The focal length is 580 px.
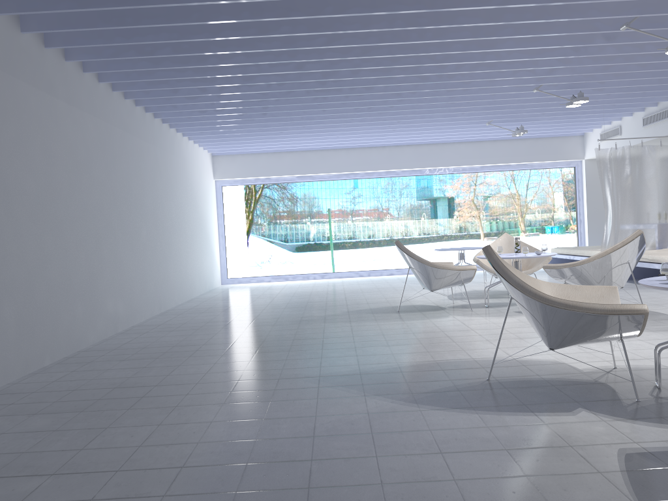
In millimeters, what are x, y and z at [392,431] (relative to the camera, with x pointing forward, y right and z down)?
(2501, 252, 783)

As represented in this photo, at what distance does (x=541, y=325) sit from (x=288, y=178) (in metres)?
8.53

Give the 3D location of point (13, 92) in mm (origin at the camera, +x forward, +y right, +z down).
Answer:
(4067, -2254, -1112)

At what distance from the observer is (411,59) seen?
561 cm

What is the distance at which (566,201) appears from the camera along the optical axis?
12.7 metres

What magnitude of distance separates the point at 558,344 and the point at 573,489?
1150 millimetres

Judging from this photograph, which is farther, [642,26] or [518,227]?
[518,227]

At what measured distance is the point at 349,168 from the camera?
35.7 feet

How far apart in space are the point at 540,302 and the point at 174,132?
22.0ft

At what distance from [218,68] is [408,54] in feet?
6.02

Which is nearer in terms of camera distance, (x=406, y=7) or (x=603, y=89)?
(x=406, y=7)

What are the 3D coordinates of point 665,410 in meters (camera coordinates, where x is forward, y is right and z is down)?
(2.58, 1.48, 0.71)

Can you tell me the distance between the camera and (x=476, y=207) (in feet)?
41.7

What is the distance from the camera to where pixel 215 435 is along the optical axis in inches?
101

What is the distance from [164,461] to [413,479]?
1.00m

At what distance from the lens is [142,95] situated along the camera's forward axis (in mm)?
6307

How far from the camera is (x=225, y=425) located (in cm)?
271

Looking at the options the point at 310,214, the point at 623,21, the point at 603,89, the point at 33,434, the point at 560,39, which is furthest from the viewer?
the point at 310,214

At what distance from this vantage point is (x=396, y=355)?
4.02 metres

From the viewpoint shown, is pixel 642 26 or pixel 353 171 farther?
pixel 353 171

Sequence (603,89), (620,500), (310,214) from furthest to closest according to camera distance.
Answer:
(310,214)
(603,89)
(620,500)

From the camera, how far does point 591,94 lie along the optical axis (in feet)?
24.2

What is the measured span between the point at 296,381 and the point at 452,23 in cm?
303
